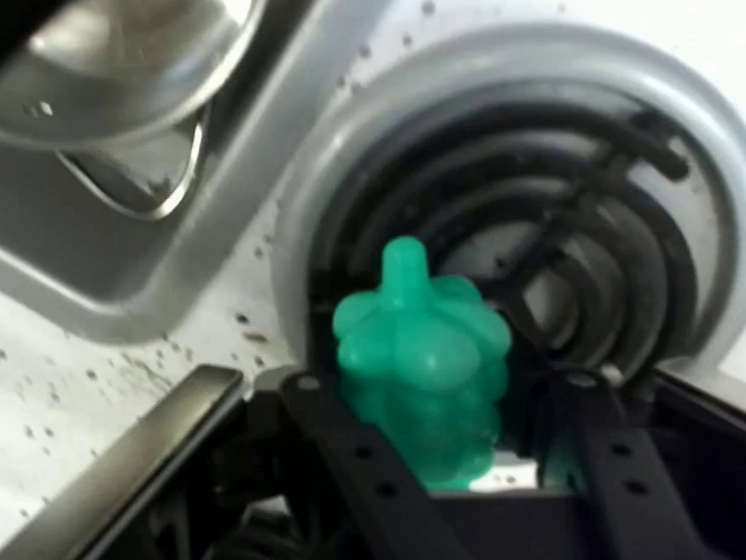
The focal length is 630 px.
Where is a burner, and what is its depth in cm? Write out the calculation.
Position in the image: (531, 218)
Endpoints: (354, 196), (690, 255)
Apparent size = sqrt((690 - 354)^2 + (255 - 196)^2) = 341 px
Real size: about 8.8 cm
Depth = focal length * real size / apparent size = 630 * 8.8 / 341 = 16.3 cm
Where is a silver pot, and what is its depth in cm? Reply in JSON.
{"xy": [113, 77], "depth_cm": 16.7}
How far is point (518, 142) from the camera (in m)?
0.159
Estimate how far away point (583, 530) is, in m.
0.088
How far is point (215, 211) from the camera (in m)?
0.181
